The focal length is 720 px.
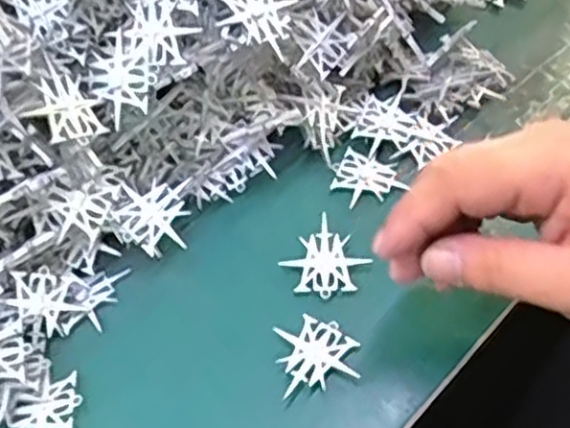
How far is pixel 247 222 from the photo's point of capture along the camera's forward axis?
0.351 meters

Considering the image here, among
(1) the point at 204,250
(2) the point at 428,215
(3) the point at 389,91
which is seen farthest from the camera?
(3) the point at 389,91

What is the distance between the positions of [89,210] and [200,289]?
0.062m

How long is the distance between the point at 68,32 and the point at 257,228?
124mm

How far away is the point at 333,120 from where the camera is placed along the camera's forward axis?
1.205ft

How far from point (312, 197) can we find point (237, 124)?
0.052 metres

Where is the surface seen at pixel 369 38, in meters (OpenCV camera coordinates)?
(0.042, -0.088, 0.360)

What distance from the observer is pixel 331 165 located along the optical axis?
1.210 feet

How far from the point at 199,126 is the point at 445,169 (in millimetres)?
145

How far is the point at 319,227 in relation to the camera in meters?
0.343

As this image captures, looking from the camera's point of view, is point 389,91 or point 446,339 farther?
point 389,91

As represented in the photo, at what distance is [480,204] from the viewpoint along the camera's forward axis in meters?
0.245

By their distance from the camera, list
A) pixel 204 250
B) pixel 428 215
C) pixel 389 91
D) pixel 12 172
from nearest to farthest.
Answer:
pixel 428 215, pixel 12 172, pixel 204 250, pixel 389 91

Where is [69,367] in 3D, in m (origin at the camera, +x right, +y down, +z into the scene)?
(-0.096, 0.068, 0.320)

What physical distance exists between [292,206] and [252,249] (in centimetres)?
3.0

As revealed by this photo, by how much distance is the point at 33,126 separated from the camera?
1.004ft

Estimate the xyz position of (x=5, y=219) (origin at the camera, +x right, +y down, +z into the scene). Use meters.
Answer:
(-0.127, 0.002, 0.327)

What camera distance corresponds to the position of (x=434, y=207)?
0.816 ft

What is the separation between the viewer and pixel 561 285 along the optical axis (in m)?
0.242

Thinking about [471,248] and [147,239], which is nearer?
[471,248]

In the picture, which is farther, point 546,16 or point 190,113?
point 546,16

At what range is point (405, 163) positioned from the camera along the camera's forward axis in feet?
1.206
